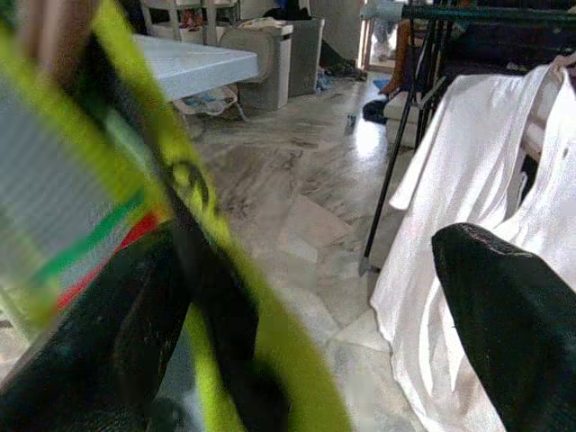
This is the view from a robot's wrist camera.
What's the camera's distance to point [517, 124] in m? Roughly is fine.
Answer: 0.51
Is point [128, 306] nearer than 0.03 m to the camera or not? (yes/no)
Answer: no
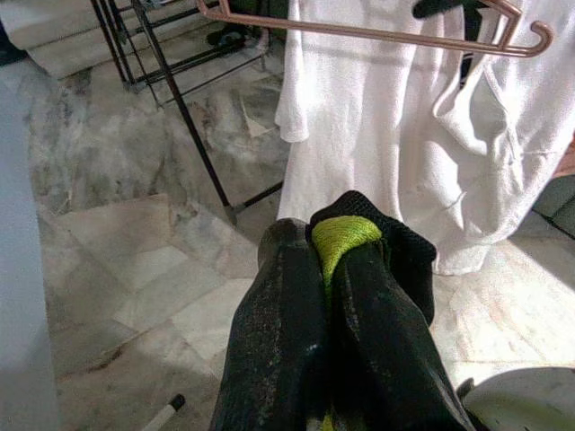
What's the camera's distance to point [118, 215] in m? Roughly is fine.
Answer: 1.06
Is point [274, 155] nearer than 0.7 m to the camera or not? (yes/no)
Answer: no
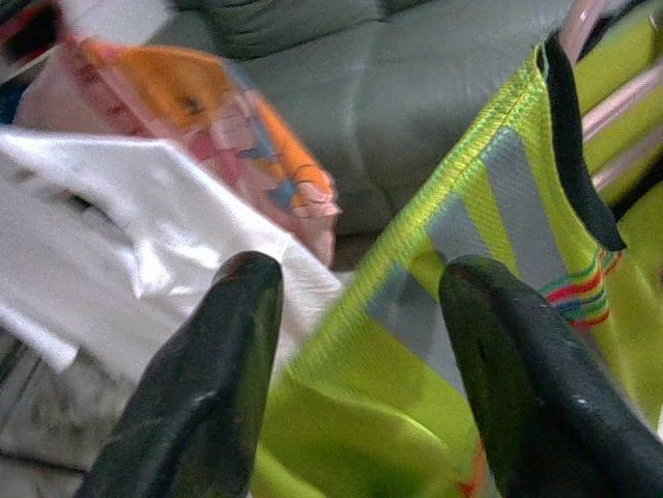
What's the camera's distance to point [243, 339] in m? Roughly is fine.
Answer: 0.06
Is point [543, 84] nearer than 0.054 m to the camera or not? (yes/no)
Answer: no
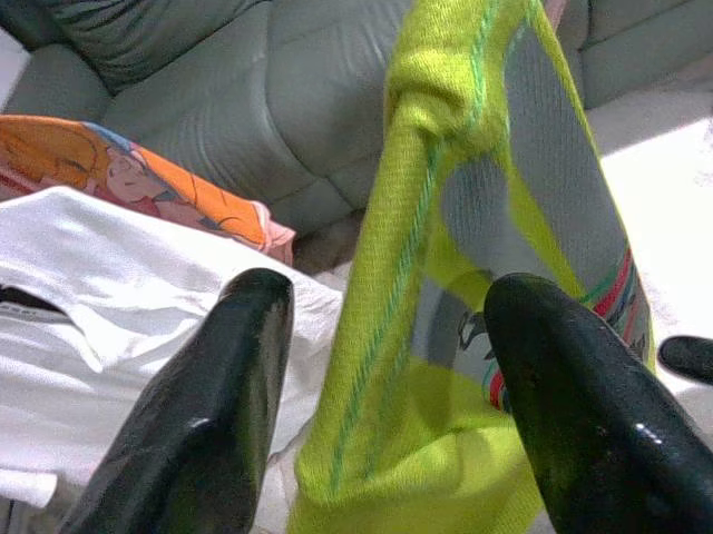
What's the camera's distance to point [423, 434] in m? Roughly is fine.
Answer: 0.12
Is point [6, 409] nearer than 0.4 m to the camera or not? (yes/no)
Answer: no
